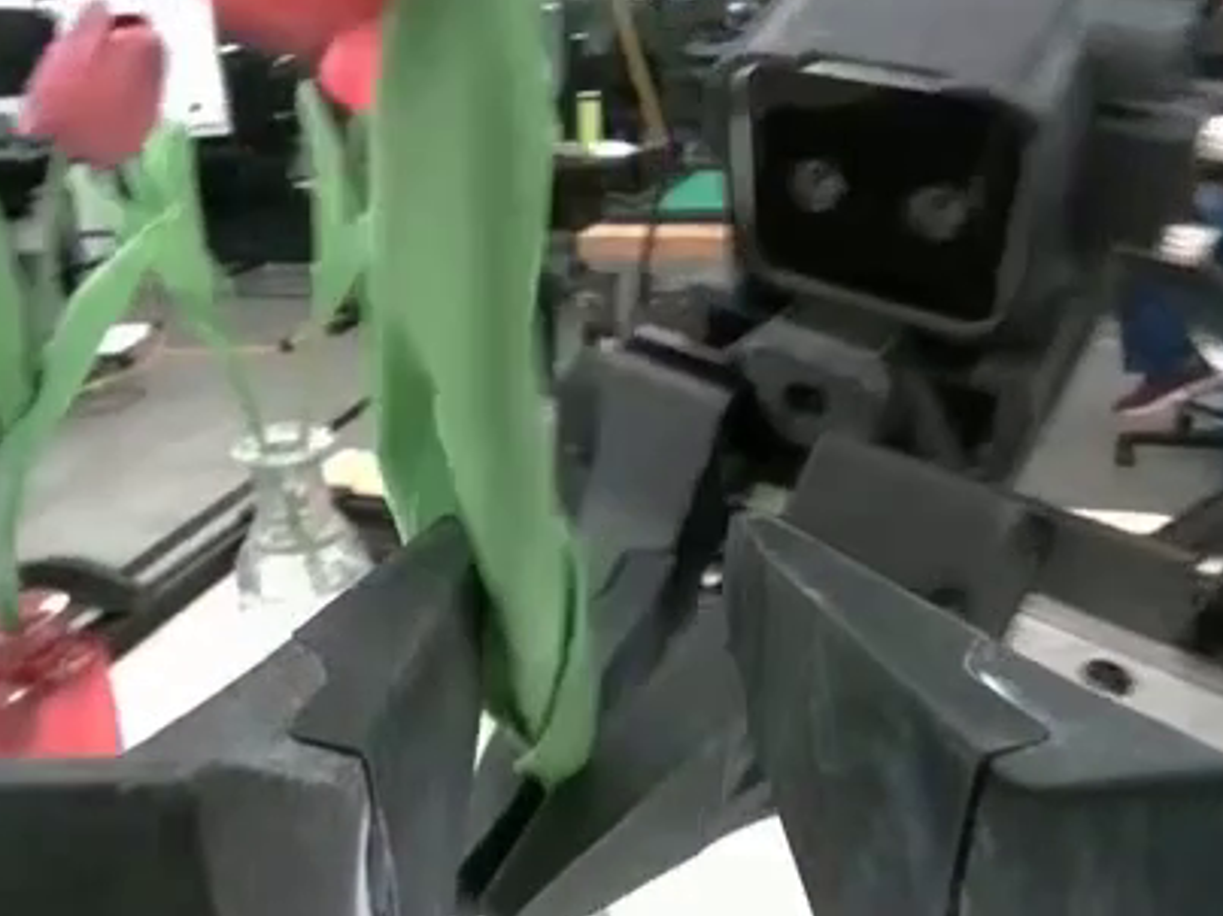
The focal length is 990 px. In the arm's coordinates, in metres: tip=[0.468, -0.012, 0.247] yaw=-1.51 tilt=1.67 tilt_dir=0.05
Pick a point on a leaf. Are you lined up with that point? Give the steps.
Leaf: pixel (520, 671)
Going straight down, the gripper lands at: (608, 786)
Offset right in the picture ≈ -0.010 m
Offset up in the picture ≈ -0.012 m (measured in the arm's xy plane; from this camera angle, the point appears above the landing spot)
Picture right, in the arm's axes = (cos(yaw), sin(yaw)) = (cos(-1.51), sin(-1.51)) = (0.061, -0.998)
Picture up, in the arm's axes = (-sin(yaw), cos(yaw)) = (0.998, 0.061)
Move = offset right * picture right + offset up * picture up = -0.010 * (0.061, -0.998) + (-0.012) * (0.998, 0.061) = (-0.013, 0.009) m
Target = tip + move = (0.468, -0.012) + (-0.013, 0.009) = (0.455, -0.003) m
Length of the move = sqrt((-0.013)^2 + 0.009^2) = 0.016 m
Lined up (within 0.02 m)? 0.016 < 0.02, so yes
